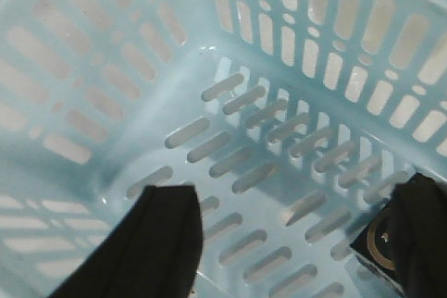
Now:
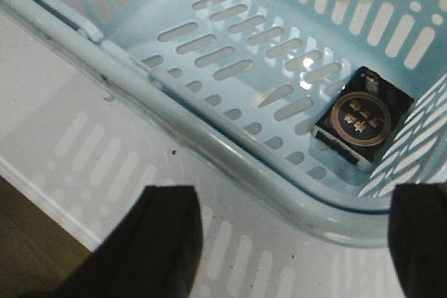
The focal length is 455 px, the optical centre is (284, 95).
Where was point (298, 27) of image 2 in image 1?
[327, 112]
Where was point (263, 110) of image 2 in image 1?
[292, 229]
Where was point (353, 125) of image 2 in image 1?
hidden
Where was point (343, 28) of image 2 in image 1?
[382, 119]
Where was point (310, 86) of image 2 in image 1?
[346, 192]
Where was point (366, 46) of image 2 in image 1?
[411, 140]
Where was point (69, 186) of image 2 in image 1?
out of view
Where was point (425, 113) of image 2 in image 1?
out of view
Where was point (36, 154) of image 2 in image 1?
out of view
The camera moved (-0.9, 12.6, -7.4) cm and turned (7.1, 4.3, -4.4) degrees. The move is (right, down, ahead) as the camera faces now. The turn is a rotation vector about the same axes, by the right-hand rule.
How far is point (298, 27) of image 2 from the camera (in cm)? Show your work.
Same point in image 1: (327, 112)
Lens distortion: small
With the camera's turn undone = (327, 112) rotated by (-7.1, -4.3, 4.4) degrees = (289, 171)
Parallax in y = 171 − 27 = 144 px
Pixels from centre = 171 − 95 = 76 px
Depth = (focal length × move down − pixels from centre × move ahead) ÷ parallax = (455 × 12.6 − 76 × (-7.4)) ÷ 144 = (5733 − (-562.4)) ÷ 144 = 6295.4 ÷ 144 = 43.7 cm
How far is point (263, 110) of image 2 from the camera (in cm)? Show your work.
Same point in image 1: (292, 229)
Lens distortion: small
With the camera's turn undone = (292, 229) rotated by (-7.1, -4.3, 4.4) degrees = (244, 292)
Parallax in y = 292 − 110 = 182 px
Pixels from centre = 292 − 95 = 197 px
Depth = (focal length × move down − pixels from centre × move ahead) ÷ parallax = (455 × 12.6 − 197 × (-7.4)) ÷ 182 = (5733 − (-1457.8)) ÷ 182 = 7190.8 ÷ 182 = 39.5 cm
